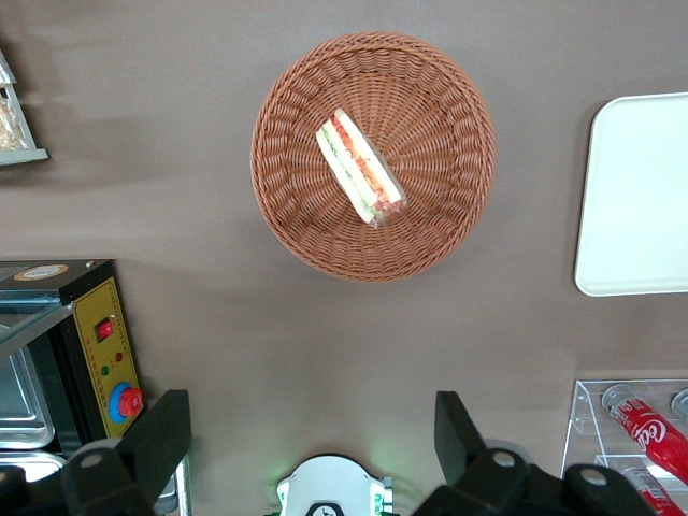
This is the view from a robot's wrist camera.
To line the hand up with the basket seen at column 441, row 220, how far left or right, and how far up or down?
Answer:
13.8 centimeters to the right, 4.4 centimeters up
Depth of the basket seen at column 441, row 220 from the viewer?
Answer:
about 54.7 centimeters
